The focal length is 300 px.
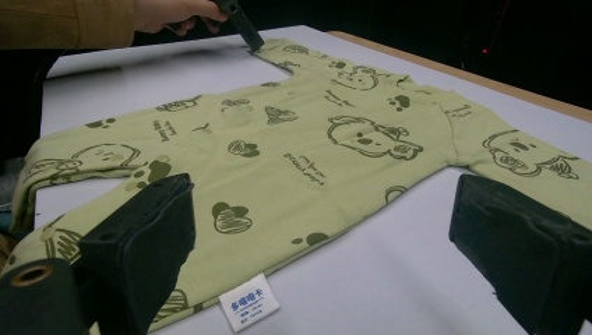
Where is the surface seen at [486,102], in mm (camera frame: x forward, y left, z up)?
(366, -232, 79)

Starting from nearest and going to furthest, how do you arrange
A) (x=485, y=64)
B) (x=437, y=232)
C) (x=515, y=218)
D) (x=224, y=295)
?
(x=515, y=218) < (x=224, y=295) < (x=437, y=232) < (x=485, y=64)

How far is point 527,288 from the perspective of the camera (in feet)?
0.221

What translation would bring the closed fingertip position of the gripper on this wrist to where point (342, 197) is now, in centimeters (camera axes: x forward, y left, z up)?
(10.7, -2.5, -1.5)

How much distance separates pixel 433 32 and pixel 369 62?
143.2 cm

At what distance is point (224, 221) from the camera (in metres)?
0.202

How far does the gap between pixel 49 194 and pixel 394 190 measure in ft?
0.843

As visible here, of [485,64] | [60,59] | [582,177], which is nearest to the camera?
[582,177]

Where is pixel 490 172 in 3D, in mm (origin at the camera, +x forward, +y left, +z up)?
(248, -161, -4)

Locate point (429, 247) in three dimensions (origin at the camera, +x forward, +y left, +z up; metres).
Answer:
(0.188, -0.083, -0.050)

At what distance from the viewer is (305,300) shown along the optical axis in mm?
158

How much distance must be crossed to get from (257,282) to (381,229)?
0.286 feet

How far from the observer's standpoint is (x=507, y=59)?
5.311 feet

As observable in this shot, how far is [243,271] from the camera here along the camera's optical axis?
16.9 cm

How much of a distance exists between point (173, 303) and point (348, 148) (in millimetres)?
183

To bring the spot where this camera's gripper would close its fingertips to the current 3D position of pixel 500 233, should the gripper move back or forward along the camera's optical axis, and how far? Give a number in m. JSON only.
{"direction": "back", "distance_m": 0.039}

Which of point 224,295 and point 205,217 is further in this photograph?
point 205,217

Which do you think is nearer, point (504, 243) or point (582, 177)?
point (504, 243)

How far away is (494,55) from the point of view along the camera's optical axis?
1.692 meters

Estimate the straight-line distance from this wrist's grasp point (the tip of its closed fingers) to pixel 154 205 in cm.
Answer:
5.8

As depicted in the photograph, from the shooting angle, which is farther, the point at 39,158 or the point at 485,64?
the point at 485,64

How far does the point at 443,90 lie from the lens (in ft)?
1.298

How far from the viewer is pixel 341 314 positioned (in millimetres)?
152

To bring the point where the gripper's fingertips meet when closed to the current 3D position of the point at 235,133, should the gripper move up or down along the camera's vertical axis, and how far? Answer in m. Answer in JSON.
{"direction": "up", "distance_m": 0.039}

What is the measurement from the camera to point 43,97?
362 millimetres

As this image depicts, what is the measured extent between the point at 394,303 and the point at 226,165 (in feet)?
0.521

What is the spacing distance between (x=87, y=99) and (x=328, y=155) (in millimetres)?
300
